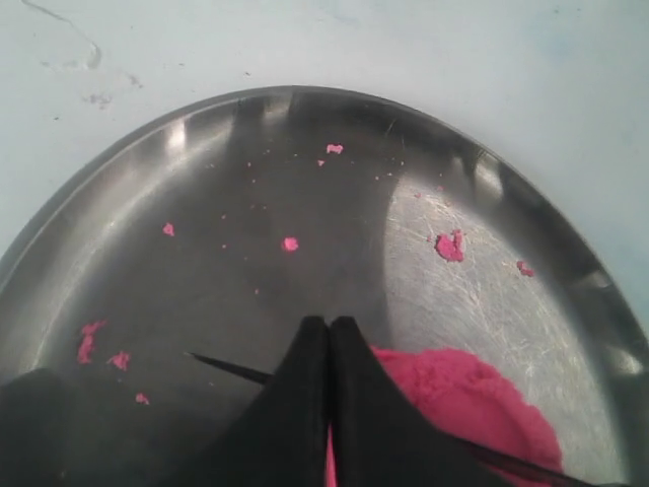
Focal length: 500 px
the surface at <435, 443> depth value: 6.9 centimetres
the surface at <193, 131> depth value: 17.2 centimetres
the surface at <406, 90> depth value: 25.4 centimetres
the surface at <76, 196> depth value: 14.1 centimetres
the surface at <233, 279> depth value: 16.4 centimetres
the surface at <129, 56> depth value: 18.5 centimetres
